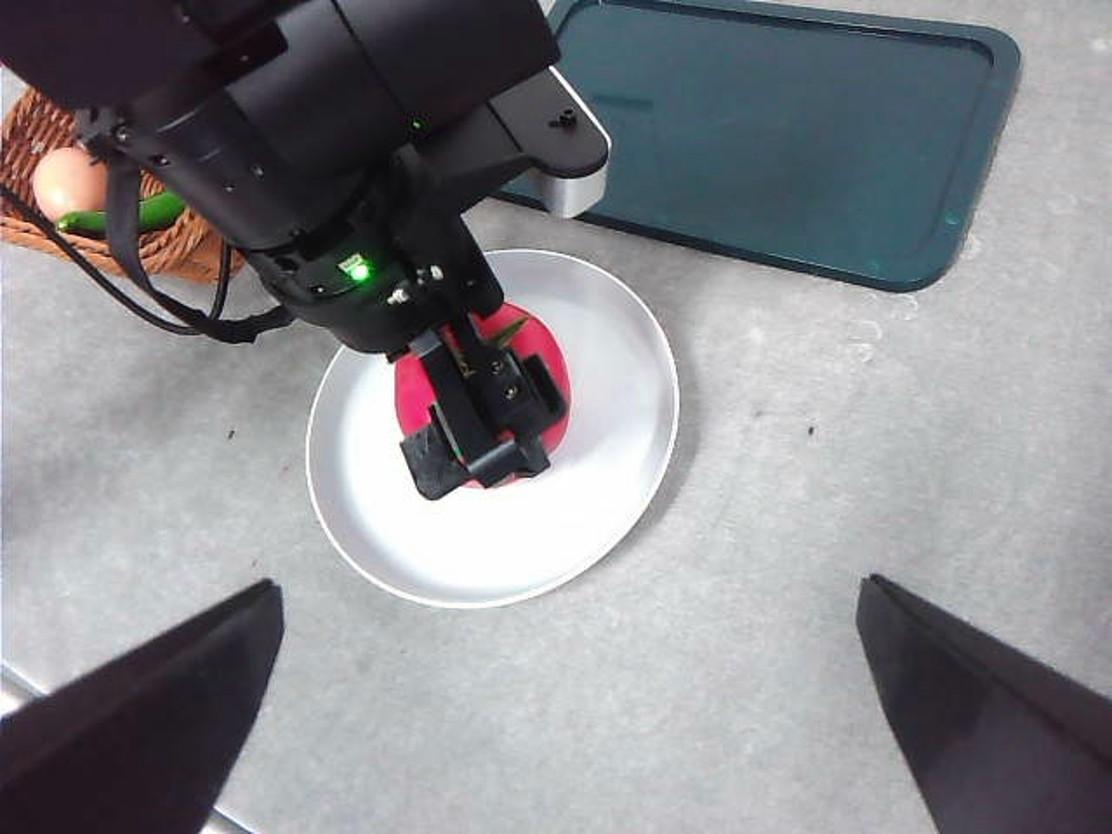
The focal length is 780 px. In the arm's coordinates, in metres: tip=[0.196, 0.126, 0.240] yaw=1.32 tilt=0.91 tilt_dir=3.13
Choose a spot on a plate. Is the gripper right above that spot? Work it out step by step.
Plate: pixel (574, 506)
Spot straight below the gripper: (730, 747)
Error right in the picture ≈ -0.059 m
Error up in the picture ≈ 0.102 m
Picture right, in the arm's axes = (cos(yaw), sin(yaw)) = (cos(1.32), sin(1.32)) = (0.248, 0.969)
Picture up, in the arm's axes = (-sin(yaw), cos(yaw)) = (-0.969, 0.248)
Move = error right × picture right + error up × picture up = -0.059 × (0.248, 0.969) + 0.102 × (-0.969, 0.248) = (-0.113, -0.032) m
New position = tip + move = (0.196, 0.126) + (-0.113, -0.032) = (0.083, 0.094) m
Distance to move = √((-0.113)² + (-0.032)²) = 0.117 m
Lined up (within 0.02 m)? 0.117 ≥ 0.02, so no
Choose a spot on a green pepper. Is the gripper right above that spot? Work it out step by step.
Green pepper: pixel (160, 212)
Spot straight below the gripper: (730, 747)
Error right in the picture ≈ -0.295 m
Error up in the picture ≈ 0.289 m
Picture right, in the arm's axes = (cos(yaw), sin(yaw)) = (cos(1.32), sin(1.32)) = (0.248, 0.969)
Picture up, in the arm's axes = (-sin(yaw), cos(yaw)) = (-0.969, 0.248)
Move = error right × picture right + error up × picture up = -0.295 × (0.248, 0.969) + 0.289 × (-0.969, 0.248) = (-0.353, -0.214) m
New position = tip + move = (0.196, 0.126) + (-0.353, -0.214) = (-0.157, -0.088) m
Distance to move = √((-0.353)² + (-0.214)²) = 0.413 m
Lined up (within 0.02 m)? 0.413 ≥ 0.02, so no
